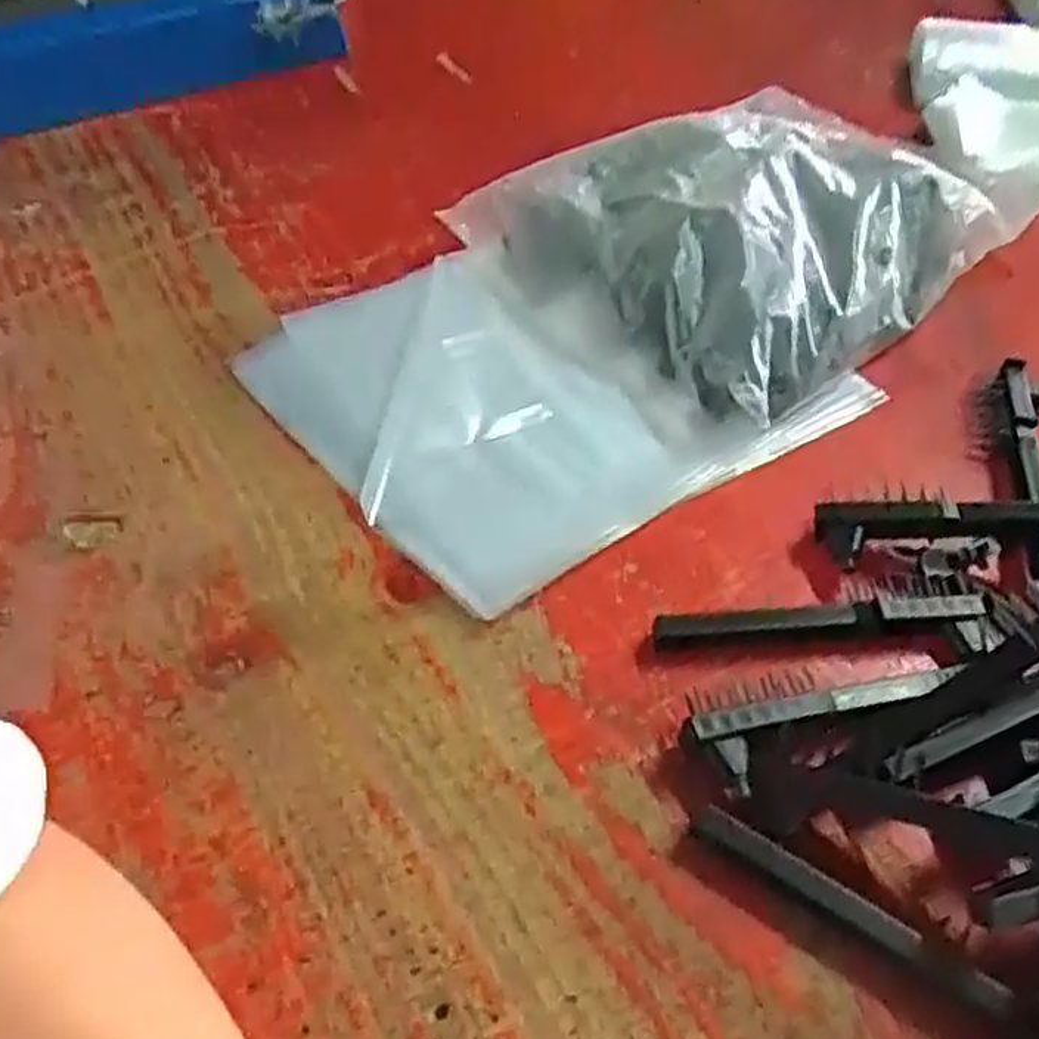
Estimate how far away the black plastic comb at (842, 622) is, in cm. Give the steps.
Opposite edges: (650, 634), (993, 602)
True span ≈ 18.1 cm
Span in pixels = √((993 − 650)² + (634 − 602)²) = 344 px
Focal length ≈ 1000 px
Distance from the camera = focal length × true span / span in pixels = 1000 × 18.1 / 344 = 52.6 cm
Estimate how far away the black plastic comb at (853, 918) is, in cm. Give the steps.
Opposite edges: (695, 814), (1011, 1013)
True span ≈ 16.1 cm
Span in pixels = √((1011 − 695)² + (1013 − 814)²) = 373 px
Distance from the camera = focal length × true span / span in pixels = 1000 × 16.1 / 373 = 43.2 cm
